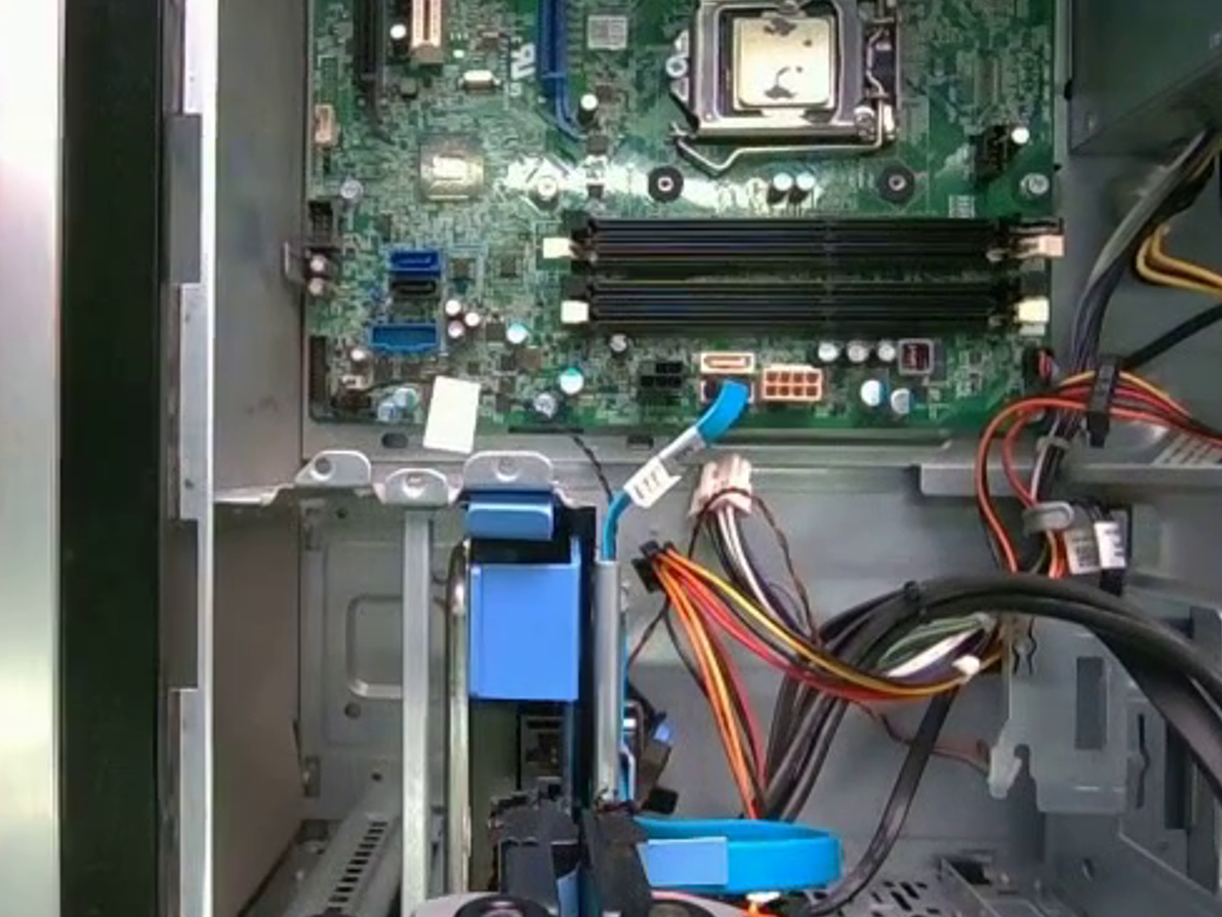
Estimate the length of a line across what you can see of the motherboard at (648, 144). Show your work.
True size ≈ 24.7 cm
Endpoints: (310, 142), (1053, 147)
Size in pixels = √((1053 - 310)² + (147 - 142)²) = 743 px
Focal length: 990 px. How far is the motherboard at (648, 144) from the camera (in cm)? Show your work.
Distance = focal length · true size / size in pixels = 990 · 24.7 / 743 = 32.9 cm
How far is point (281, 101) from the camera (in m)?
0.323
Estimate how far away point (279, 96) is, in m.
0.320
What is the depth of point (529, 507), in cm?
18.8
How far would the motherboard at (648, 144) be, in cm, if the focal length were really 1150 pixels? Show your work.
Distance = focal length · true size / size in pixels = 1150 · 24.7 / 743 = 38.2 cm
